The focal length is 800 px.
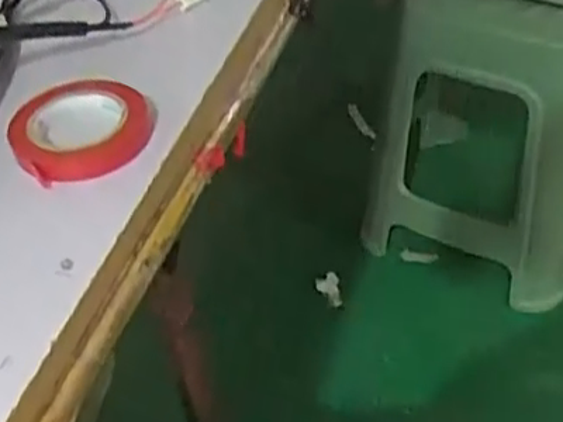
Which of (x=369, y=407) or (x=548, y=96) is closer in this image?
(x=548, y=96)

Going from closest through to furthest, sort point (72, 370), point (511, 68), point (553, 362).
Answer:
point (72, 370)
point (511, 68)
point (553, 362)

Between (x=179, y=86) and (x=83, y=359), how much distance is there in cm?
21.0

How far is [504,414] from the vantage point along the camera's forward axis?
1.25 m

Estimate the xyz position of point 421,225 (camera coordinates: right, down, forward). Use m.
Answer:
(0.221, 0.023, 1.259)

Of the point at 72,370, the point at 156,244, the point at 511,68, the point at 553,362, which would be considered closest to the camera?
the point at 72,370

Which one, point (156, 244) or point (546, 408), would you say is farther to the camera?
point (546, 408)

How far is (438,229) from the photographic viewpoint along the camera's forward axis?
49.83 inches

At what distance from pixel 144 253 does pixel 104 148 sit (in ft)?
0.17

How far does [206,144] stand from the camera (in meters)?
0.38

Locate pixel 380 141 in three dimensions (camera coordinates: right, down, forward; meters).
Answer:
(0.195, -0.137, 1.573)

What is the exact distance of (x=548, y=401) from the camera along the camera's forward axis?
1.25 m

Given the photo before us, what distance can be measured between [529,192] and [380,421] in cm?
44.2

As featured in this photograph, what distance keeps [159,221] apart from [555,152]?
36.76 inches

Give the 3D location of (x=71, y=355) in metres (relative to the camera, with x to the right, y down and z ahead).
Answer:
(-0.077, 0.053, 0.298)

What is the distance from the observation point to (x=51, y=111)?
14.79 inches

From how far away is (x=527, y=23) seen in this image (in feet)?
3.38

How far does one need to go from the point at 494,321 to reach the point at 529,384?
144 mm

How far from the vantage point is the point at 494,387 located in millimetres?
1241

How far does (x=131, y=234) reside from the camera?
332 millimetres

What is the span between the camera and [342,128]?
61.46 inches

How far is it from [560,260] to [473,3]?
1.492 ft

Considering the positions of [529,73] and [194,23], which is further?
[529,73]
